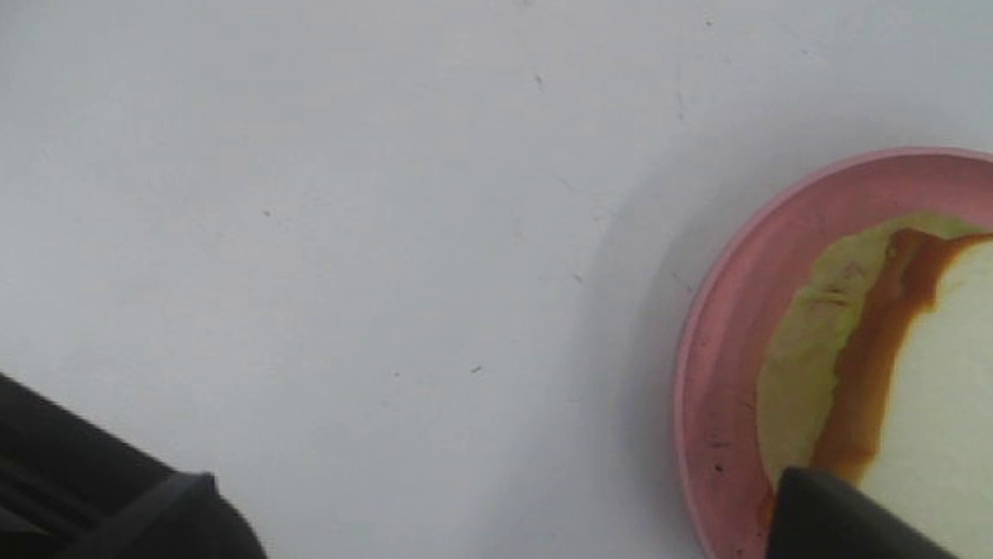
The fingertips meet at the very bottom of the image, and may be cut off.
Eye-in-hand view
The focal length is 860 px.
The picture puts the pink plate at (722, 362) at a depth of 33.9 centimetres.
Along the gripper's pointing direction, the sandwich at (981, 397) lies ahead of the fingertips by 16.2 centimetres.
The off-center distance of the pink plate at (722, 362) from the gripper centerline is 9.3 centimetres right.
